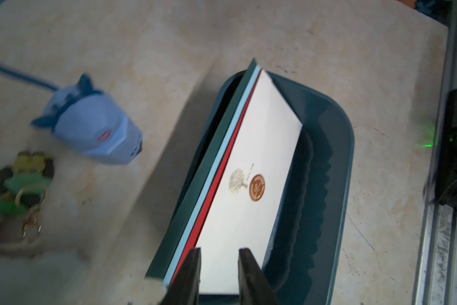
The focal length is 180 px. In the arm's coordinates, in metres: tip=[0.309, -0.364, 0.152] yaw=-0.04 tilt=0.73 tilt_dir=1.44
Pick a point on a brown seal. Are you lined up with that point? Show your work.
Brown seal: at (257, 188)
Spot straight below the gripper: (216, 236)
Gap right in the picture ≈ 0.047 m
Gap up in the picture ≈ 0.043 m
Picture right, in the arm's axes = (cos(yaw), sin(yaw)) = (cos(-0.04), sin(-0.04)) = (0.999, -0.040)
Picture up, in the arm's axes = (-sin(yaw), cos(yaw)) = (0.040, 0.999)
Move = gap right × picture right + gap up × picture up = 0.047 × (0.999, -0.040) + 0.043 × (0.040, 0.999) = (0.049, 0.041) m
Goal = tip + move = (0.309, -0.364) + (0.049, 0.041) = (0.358, -0.323) m
Distance to move = √(0.049² + 0.041²) = 0.064 m
Lined up (within 0.02 m)? 0.064 ≥ 0.02, so no
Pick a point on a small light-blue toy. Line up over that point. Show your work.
Small light-blue toy: at (88, 132)
Spot straight below the gripper: (216, 236)
Gap right in the picture ≈ -0.113 m
Gap up in the picture ≈ 0.083 m
Picture right, in the arm's axes = (cos(yaw), sin(yaw)) = (cos(-0.04), sin(-0.04)) = (0.999, -0.040)
Picture up, in the arm's axes = (-sin(yaw), cos(yaw)) = (0.040, 0.999)
Move = gap right × picture right + gap up × picture up = -0.113 × (0.999, -0.040) + 0.083 × (0.040, 0.999) = (-0.110, 0.087) m
Goal = tip + move = (0.309, -0.364) + (-0.110, 0.087) = (0.199, -0.277) m
Distance to move = √((-0.110)² + 0.087²) = 0.140 m
Lined up before the move (within 0.02 m)? 0.140 ≥ 0.02, so no
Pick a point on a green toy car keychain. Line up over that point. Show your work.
Green toy car keychain: at (22, 176)
Spot straight below the gripper: (216, 236)
Gap right in the picture ≈ -0.216 m
Gap up in the picture ≈ 0.055 m
Picture right, in the arm's axes = (cos(yaw), sin(yaw)) = (cos(-0.04), sin(-0.04)) = (0.999, -0.040)
Picture up, in the arm's axes = (-sin(yaw), cos(yaw)) = (0.040, 0.999)
Move = gap right × picture right + gap up × picture up = -0.216 × (0.999, -0.040) + 0.055 × (0.040, 0.999) = (-0.214, 0.064) m
Goal = tip + move = (0.309, -0.364) + (-0.214, 0.064) = (0.095, -0.300) m
Distance to move = √((-0.214)² + 0.064²) = 0.223 m
Lined up before the move (within 0.02 m)? 0.223 ≥ 0.02, so no
